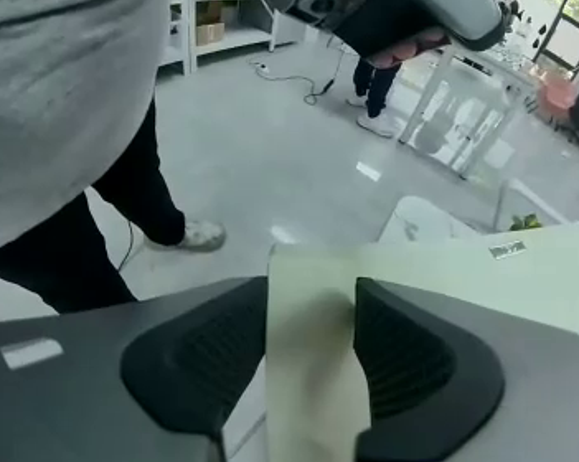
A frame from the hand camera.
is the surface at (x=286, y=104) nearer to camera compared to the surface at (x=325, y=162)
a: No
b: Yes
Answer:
a
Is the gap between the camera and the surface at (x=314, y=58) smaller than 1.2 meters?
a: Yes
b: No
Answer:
b
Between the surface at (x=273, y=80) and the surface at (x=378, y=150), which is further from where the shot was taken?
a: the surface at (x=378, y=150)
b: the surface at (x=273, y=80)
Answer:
b
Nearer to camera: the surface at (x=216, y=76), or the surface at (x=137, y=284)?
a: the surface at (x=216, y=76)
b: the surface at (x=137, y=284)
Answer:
b
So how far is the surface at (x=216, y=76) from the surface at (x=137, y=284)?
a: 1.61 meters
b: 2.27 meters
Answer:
a
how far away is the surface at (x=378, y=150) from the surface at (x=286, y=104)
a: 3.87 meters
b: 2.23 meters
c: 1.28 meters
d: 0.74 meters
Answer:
d
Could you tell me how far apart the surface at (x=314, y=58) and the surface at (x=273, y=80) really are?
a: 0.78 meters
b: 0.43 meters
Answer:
a
